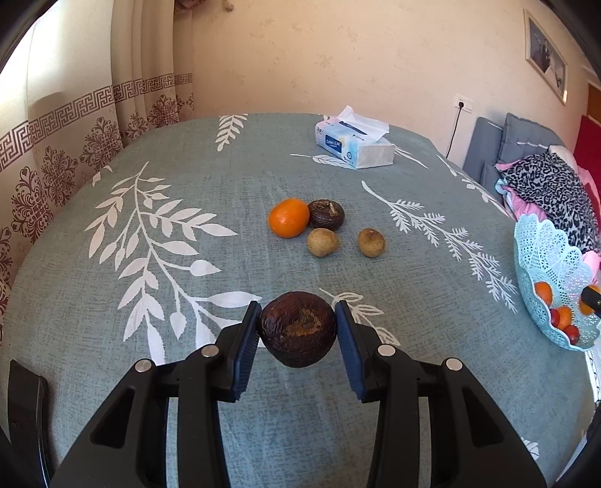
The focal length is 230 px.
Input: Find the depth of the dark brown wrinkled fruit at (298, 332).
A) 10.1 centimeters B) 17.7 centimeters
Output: A) 10.1 centimeters
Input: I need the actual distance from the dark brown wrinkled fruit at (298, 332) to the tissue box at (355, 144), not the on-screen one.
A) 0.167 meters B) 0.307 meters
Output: B) 0.307 meters
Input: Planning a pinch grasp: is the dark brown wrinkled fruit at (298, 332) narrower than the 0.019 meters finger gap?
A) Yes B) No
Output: B) No
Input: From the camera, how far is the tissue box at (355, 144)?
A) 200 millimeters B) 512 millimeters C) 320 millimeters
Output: C) 320 millimeters
